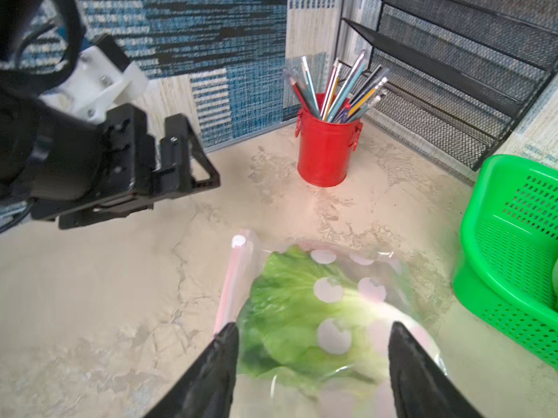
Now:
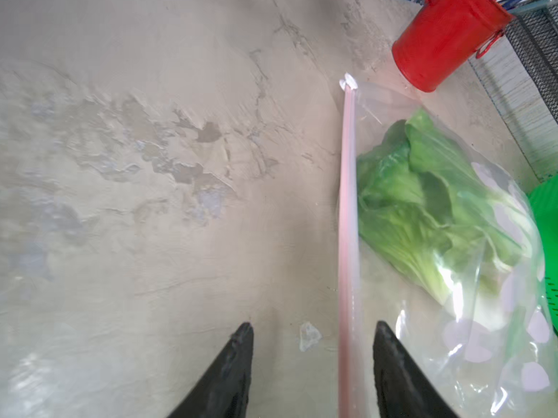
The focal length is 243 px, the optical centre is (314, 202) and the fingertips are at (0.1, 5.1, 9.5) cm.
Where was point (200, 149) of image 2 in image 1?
[133, 354]
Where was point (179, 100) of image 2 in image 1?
[116, 322]
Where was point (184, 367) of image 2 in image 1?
out of view
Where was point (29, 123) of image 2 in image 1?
[13, 400]
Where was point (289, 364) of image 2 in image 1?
out of view
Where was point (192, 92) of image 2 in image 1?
[127, 308]
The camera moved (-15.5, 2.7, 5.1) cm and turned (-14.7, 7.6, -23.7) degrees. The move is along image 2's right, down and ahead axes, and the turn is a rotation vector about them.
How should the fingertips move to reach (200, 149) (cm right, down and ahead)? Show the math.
Same point in image 1: (133, 354)
Lens distortion: small
Without the rotation = (133, 354) rotated by (14.7, -7.6, 23.7) degrees = (59, 201)
Disparity in x = 59 − 200 = -141 px
Pixels from centre = 59 − 314 = -255 px
Depth = (focal length × move right − pixels from centre × move ahead) ÷ disparity = (243 × (-15.5) − (-255) × 5.1) ÷ (-141) = (-3766.5 − (-1300.5)) ÷ (-141) = -2466 ÷ (-141) = 17.5 cm
Right of the camera ≈ -8.2 cm
Down from the camera ≈ -3.6 cm
From the fingertips = (right, down, depth) − fingertips = (-8.2, -3.6, 17.5) − (0.1, 5.1, 9.5) = (-8.3, -8.7, 8.0) cm
Is that point where the fingertips would close? no
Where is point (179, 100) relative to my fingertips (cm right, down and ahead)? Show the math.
Same point in image 1: (116, 322)
Lens distortion: small
Without the rotation = (116, 322) rotated by (14.7, -7.6, 23.7) degrees = (45, 164)
Disparity in x = 45 − 179 = -134 px
Pixels from centre = 45 − 314 = -269 px
Depth = (focal length × move right − pixels from centre × move ahead) ÷ disparity = (243 × (-15.5) − (-269) × 5.1) ÷ (-134) = (-3766.5 − (-1371.9)) ÷ (-134) = -2394.6 ÷ (-134) = 17.9 cm
Right of the camera ≈ -10.0 cm
Down from the camera ≈ -7.0 cm
From the fingertips = (right, down, depth) − fingertips = (-10.0, -7.0, 17.9) − (0.1, 5.1, 9.5) = (-10.1, -12.1, 8.4) cm
Is that point where the fingertips would close? no
